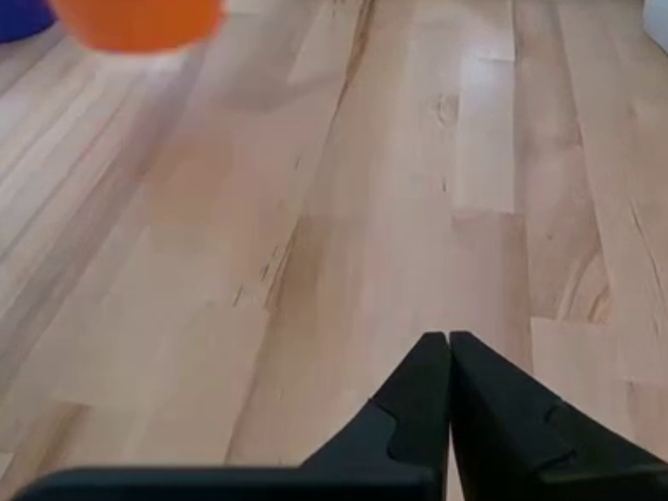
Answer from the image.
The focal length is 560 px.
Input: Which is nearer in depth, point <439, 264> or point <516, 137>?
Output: point <439, 264>
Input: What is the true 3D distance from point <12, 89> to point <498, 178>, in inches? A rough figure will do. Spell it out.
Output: fifteen inches
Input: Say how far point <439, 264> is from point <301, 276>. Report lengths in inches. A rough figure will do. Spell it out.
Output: three inches
